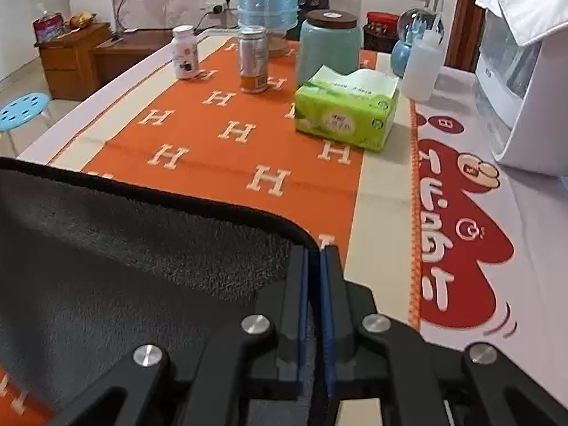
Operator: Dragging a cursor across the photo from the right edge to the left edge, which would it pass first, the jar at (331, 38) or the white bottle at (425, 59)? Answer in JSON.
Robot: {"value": "the white bottle"}
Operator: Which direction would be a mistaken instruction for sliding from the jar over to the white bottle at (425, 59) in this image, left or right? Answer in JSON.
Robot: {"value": "left"}
